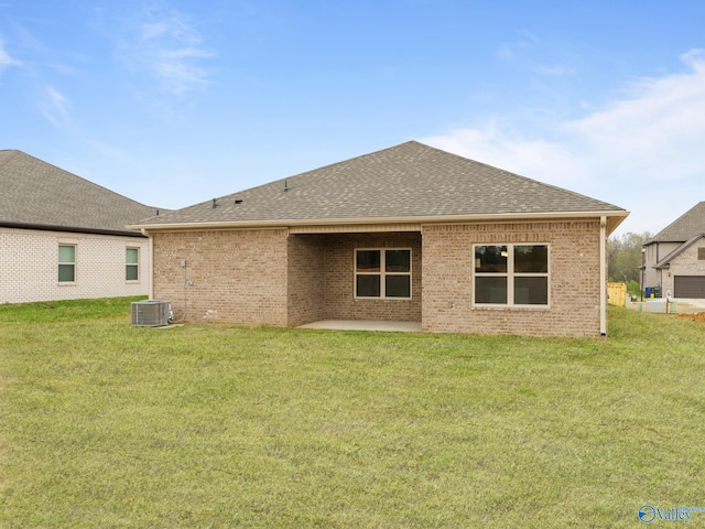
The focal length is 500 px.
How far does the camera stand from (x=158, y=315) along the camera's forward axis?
13.8 metres

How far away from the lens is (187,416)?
5.73 m

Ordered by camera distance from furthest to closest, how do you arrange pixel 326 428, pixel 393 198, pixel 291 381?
pixel 393 198 → pixel 291 381 → pixel 326 428

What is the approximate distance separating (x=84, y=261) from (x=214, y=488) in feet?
65.6

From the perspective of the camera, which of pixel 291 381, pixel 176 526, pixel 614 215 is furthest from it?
pixel 614 215

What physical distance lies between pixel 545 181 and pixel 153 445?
13054mm

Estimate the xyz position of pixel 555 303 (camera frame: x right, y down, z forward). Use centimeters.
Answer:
(484, 93, 1180)

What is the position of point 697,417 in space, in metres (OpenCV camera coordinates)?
(4.05, 1.79, 5.82)

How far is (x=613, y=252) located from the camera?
247 feet

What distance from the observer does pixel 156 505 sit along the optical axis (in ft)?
11.7

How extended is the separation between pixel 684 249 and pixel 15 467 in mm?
46125

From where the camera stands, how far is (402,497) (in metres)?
3.68

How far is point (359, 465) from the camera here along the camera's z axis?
430 centimetres

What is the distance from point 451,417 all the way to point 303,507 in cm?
265

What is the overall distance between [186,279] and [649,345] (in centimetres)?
1221

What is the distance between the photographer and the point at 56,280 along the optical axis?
19828 mm

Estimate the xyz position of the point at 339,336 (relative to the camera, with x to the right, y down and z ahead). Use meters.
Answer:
(-0.31, 1.75, 12.05)

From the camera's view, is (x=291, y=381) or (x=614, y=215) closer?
(x=291, y=381)

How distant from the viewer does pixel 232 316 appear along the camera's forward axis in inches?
562

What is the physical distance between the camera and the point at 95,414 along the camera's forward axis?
5.77 metres

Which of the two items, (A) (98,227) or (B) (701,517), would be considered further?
(A) (98,227)

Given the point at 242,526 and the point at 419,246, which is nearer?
the point at 242,526

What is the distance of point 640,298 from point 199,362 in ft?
130
